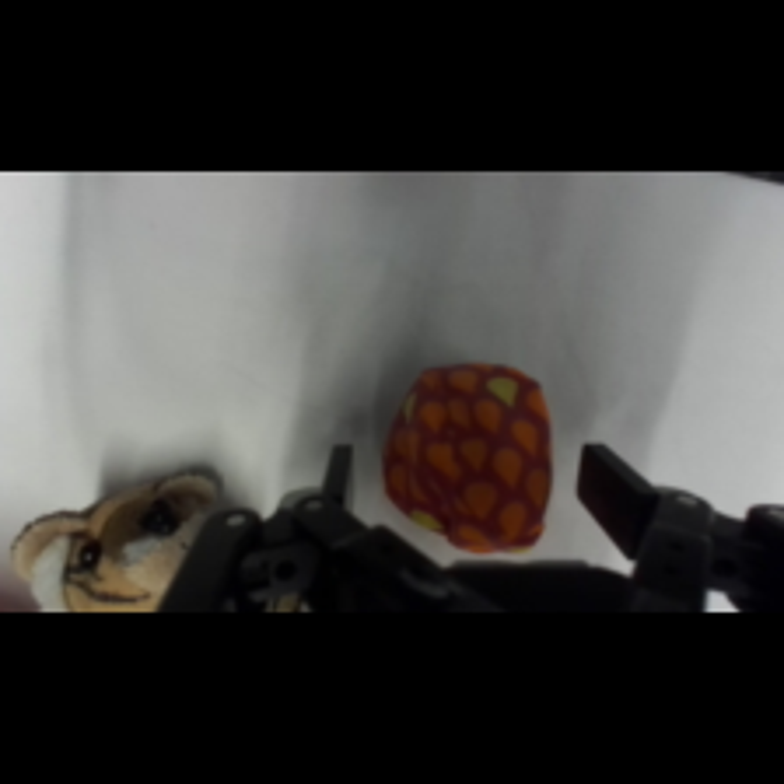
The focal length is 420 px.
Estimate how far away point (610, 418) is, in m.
0.185
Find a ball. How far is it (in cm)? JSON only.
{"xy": [470, 453], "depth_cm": 13.9}
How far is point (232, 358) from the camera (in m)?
0.177
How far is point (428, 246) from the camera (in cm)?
17.3
